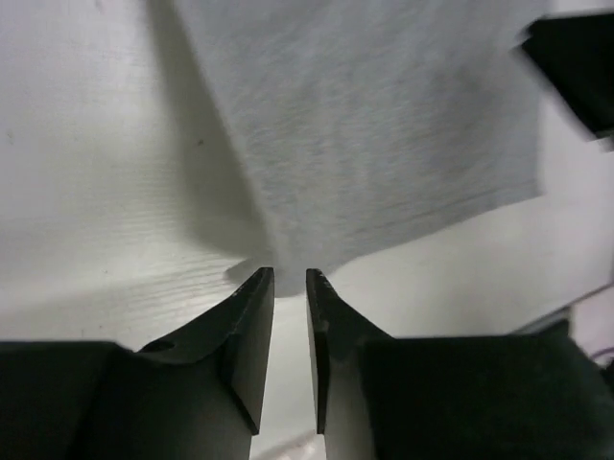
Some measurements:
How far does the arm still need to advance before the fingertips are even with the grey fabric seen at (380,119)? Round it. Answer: 0.16 m
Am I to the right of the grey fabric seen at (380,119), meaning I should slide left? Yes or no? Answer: no
